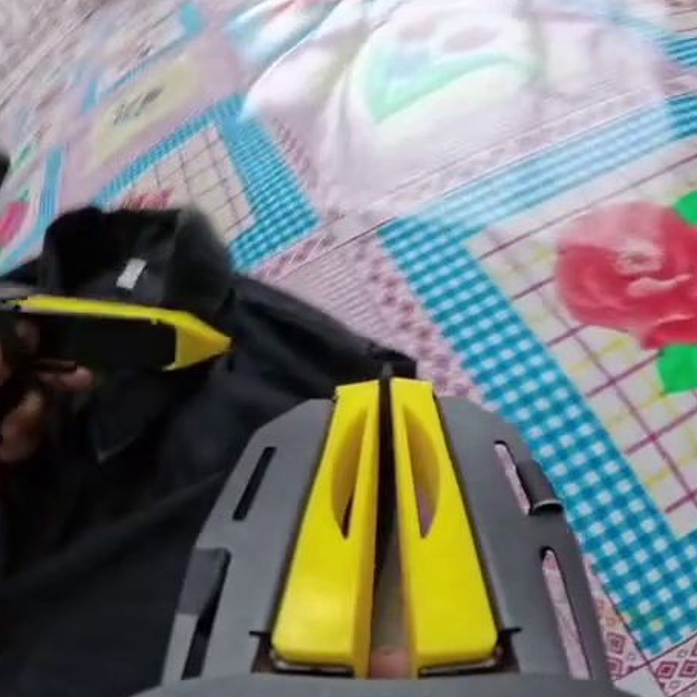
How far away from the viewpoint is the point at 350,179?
1.010 feet

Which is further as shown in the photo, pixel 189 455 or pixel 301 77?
pixel 301 77

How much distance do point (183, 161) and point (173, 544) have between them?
364 mm

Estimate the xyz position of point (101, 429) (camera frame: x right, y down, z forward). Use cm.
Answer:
(-16.6, 4.9, 26.5)

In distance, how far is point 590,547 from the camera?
6.28 inches

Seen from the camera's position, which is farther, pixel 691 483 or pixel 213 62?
pixel 213 62

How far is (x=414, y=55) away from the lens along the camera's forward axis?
1.169 feet

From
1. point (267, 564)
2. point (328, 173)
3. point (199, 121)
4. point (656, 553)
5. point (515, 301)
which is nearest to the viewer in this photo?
point (267, 564)

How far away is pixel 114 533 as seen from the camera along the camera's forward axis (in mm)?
224

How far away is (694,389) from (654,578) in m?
0.093

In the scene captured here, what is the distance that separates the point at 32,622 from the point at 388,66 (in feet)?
1.752

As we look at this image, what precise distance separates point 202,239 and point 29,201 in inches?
21.35

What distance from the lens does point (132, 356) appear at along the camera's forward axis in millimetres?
219

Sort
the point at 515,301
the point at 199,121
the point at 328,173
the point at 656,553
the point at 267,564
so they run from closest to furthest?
the point at 267,564 → the point at 656,553 → the point at 515,301 → the point at 328,173 → the point at 199,121

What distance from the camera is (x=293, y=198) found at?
12.62 inches

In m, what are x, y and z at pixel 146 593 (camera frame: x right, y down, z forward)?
(-0.115, 0.129, 0.202)

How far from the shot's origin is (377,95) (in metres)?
0.344

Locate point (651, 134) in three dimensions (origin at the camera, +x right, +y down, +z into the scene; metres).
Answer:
(0.202, -0.155, 0.237)

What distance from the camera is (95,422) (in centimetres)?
26.9

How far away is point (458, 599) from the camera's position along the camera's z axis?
0.202 ft

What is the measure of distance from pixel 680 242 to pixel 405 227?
16.7 centimetres

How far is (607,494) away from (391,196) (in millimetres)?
223

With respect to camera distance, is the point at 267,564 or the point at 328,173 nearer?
the point at 267,564
